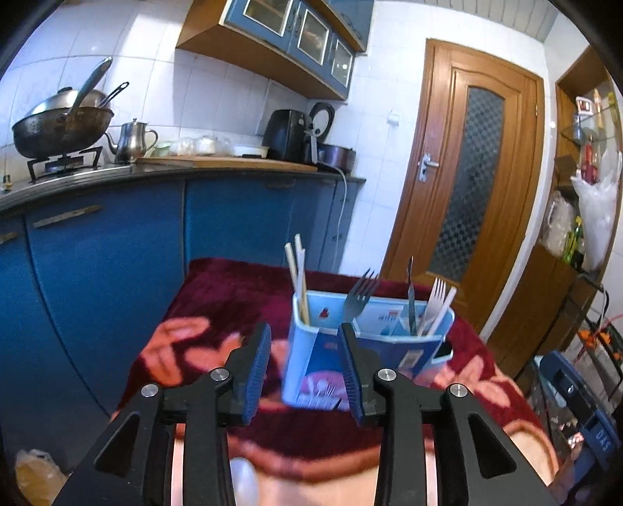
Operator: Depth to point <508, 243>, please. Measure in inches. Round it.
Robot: 43
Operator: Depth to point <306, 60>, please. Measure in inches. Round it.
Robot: 33
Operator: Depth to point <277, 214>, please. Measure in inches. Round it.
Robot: 33
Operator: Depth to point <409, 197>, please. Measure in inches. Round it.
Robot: 53
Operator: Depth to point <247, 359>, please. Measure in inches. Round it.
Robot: 3
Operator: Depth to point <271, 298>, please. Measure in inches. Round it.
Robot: 16
